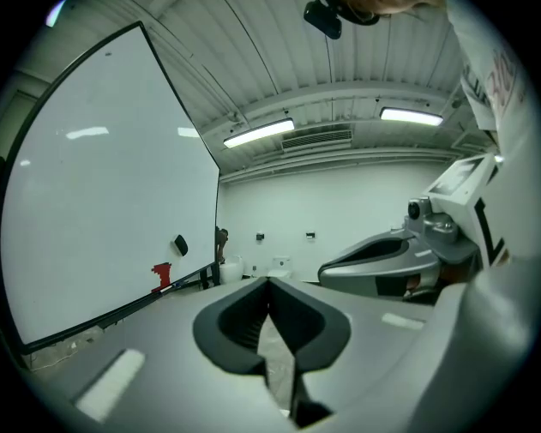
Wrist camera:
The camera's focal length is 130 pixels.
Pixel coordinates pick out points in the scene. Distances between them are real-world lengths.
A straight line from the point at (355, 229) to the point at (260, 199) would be 6.9 feet long.
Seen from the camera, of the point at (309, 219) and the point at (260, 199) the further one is the point at (260, 199).
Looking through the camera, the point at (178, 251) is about 1.7 feet away.
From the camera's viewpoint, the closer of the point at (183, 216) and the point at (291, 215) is the point at (183, 216).
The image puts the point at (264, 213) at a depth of 9.5 feet.
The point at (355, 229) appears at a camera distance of 7.2 feet.
